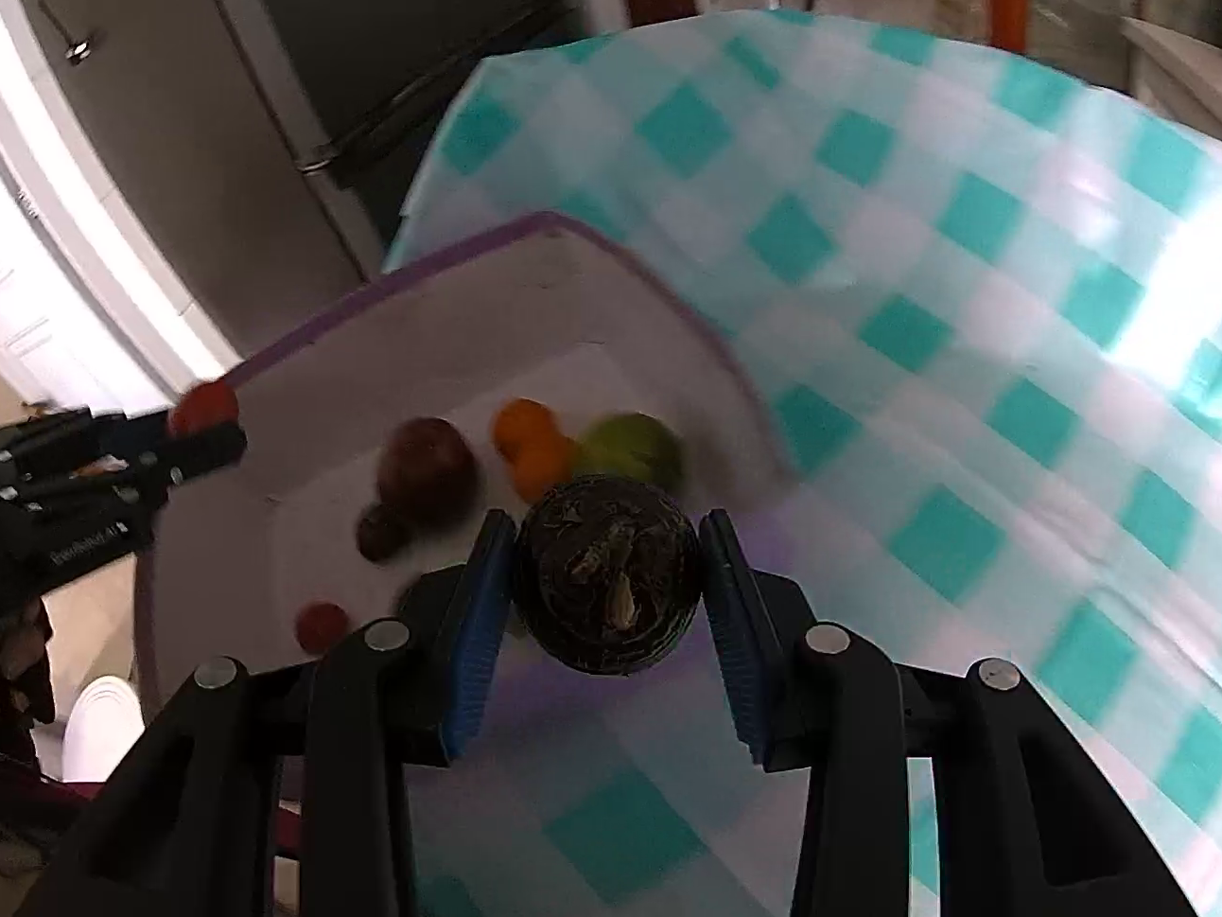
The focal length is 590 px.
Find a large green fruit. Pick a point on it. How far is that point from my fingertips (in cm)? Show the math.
Where the fingertips would meet: at (611, 545), depth: about 12.9 cm
Large green fruit: at (631, 445), depth: about 28.4 cm
Ahead = object depth - fingertip depth = 28.4 - 12.9 = 15.5 cm
Right of the fingertips: about 1.1 cm
Down from the fingertips: about -0.7 cm
Total distance = sqrt(ahead^2 + right^2 + down^2) = sqrt(15.5^2 + 1.1^2 + (-0.7)^2) = 15.6 cm
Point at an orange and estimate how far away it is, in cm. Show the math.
Location: (520, 419)
Edge pixels: (492, 440), (550, 411)
Size in pixels = sqrt((550 - 492)^2 + (440 - 411)^2) = 65 px
True size: about 4.0 cm
Distance = focal length * true size / size in pixels = 590 * 4.0 / 65 = 36.3 cm
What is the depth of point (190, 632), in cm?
24.1
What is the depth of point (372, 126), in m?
0.591
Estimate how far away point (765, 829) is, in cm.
20.2
